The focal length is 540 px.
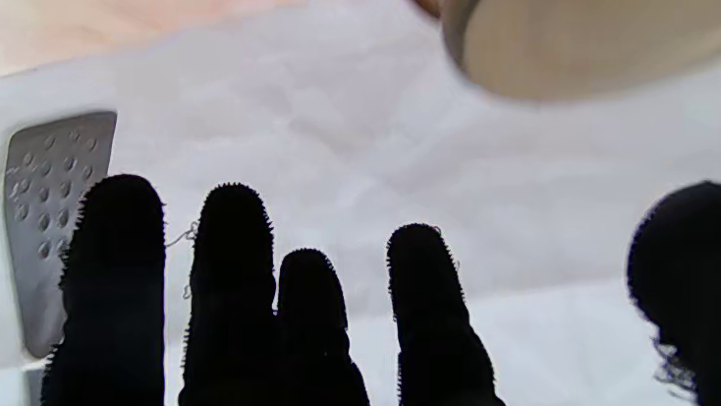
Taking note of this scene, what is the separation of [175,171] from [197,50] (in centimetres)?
9.4

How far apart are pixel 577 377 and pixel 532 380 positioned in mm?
22

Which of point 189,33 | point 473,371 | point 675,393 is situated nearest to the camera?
point 473,371

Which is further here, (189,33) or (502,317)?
(189,33)

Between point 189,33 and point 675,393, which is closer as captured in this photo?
point 675,393

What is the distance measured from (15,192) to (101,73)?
104 mm

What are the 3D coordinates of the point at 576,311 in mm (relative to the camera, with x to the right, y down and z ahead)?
(112, 57, 293)

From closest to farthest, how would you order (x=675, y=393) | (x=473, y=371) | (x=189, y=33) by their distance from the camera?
(x=473, y=371) → (x=675, y=393) → (x=189, y=33)

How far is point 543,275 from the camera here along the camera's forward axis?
11.86 inches

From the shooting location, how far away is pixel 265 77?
36.4 centimetres

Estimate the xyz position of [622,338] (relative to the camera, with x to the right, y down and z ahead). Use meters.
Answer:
(0.133, 0.069, 0.287)

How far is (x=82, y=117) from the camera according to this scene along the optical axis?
367 millimetres

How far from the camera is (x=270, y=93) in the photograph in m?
0.357

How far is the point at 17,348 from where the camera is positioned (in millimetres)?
318

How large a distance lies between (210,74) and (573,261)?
25.9 centimetres

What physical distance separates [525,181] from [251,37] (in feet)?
0.689

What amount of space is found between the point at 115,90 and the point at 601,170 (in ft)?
1.063

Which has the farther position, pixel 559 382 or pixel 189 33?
pixel 189 33

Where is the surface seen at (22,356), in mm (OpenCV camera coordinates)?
(-211, 96, 318)

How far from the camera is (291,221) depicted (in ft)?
1.055

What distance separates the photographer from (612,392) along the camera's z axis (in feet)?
0.911

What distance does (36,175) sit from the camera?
0.356 metres

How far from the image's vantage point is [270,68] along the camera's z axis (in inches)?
14.40
